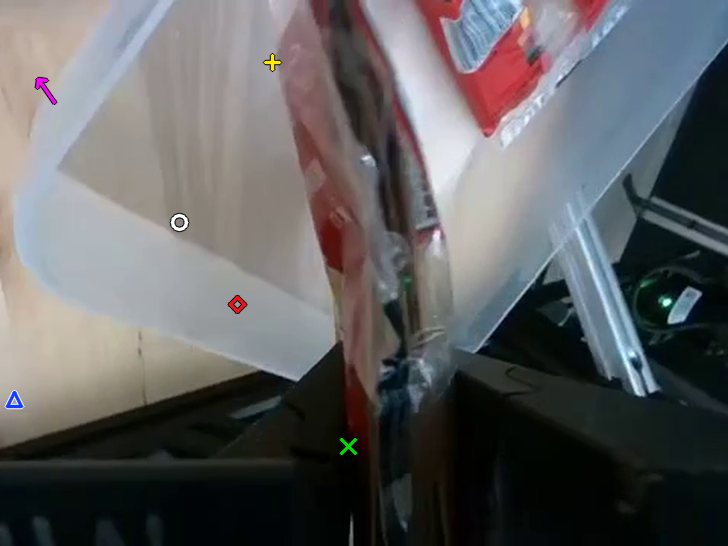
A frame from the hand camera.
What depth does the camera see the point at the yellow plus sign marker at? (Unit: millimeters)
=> ~180 mm
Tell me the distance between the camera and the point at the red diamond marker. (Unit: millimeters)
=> ~218 mm
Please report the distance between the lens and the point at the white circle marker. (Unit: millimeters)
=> ~184 mm
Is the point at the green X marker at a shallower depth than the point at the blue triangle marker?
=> yes
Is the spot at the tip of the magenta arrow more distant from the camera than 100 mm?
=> yes
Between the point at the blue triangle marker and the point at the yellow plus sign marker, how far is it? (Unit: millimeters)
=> ~158 mm
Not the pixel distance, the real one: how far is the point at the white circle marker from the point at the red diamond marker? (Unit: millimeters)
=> ~50 mm
